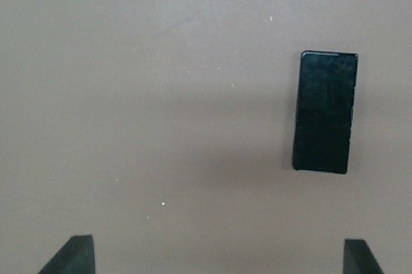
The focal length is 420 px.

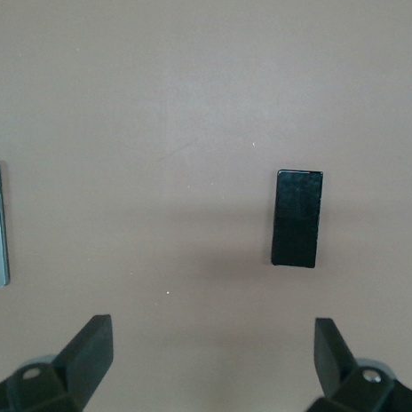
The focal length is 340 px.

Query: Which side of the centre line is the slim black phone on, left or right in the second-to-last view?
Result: right
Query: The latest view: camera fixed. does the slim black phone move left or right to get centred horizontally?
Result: left
